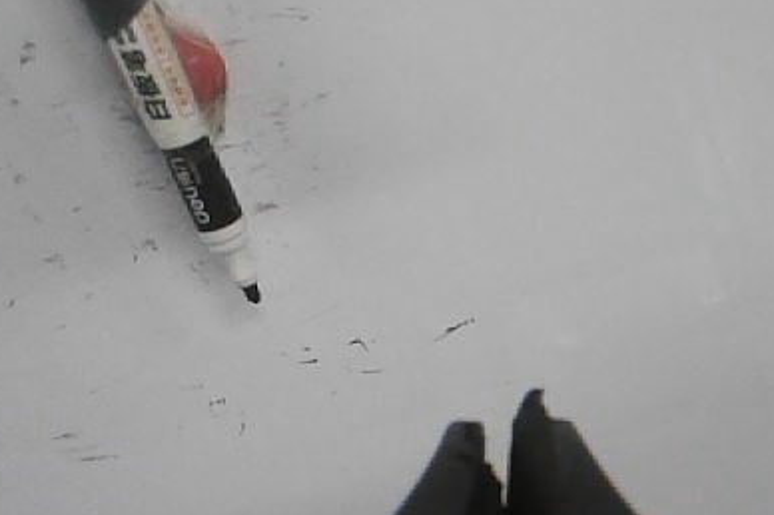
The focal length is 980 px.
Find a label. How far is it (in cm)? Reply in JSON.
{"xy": [142, 50], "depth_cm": 26.8}
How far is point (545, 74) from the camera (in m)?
0.322
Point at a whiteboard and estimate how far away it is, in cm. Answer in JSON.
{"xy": [733, 140], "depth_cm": 34.8}
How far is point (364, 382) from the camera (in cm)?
36.2
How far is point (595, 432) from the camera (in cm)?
39.5
